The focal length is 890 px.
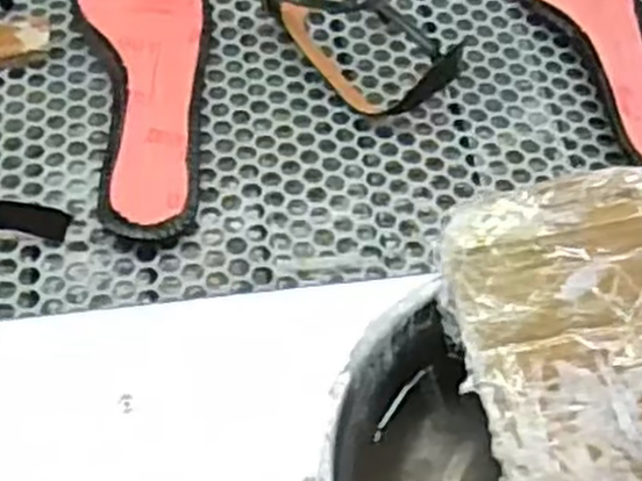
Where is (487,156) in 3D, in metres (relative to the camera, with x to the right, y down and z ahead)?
(0.106, -0.053, 0.560)

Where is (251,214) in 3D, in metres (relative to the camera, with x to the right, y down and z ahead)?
(-0.041, -0.016, 0.532)

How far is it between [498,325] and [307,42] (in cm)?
28.0

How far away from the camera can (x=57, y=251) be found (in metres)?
0.511

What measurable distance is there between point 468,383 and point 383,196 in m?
0.184

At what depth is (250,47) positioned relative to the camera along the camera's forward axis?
1.992 feet

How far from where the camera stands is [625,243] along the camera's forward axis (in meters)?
0.415

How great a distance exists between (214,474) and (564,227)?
0.202m

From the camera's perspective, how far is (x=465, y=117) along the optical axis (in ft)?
1.900

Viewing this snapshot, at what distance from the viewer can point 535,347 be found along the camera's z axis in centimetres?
39.0

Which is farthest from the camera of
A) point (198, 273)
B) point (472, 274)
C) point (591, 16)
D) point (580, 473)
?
point (591, 16)

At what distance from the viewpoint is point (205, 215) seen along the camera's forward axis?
0.527m

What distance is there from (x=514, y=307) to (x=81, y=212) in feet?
0.870

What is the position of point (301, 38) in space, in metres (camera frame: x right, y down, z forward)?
(-0.013, -0.136, 0.598)

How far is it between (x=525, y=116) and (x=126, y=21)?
27.3 centimetres

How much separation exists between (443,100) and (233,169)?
148 millimetres

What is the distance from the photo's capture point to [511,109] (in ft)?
1.913

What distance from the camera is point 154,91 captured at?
56.9 cm

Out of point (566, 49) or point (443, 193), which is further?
point (566, 49)

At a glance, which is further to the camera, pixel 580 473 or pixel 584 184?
pixel 584 184

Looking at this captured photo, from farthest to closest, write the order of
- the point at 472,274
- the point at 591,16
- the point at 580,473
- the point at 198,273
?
the point at 591,16 → the point at 198,273 → the point at 472,274 → the point at 580,473

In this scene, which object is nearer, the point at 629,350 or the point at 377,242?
the point at 629,350

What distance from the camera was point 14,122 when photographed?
565 mm
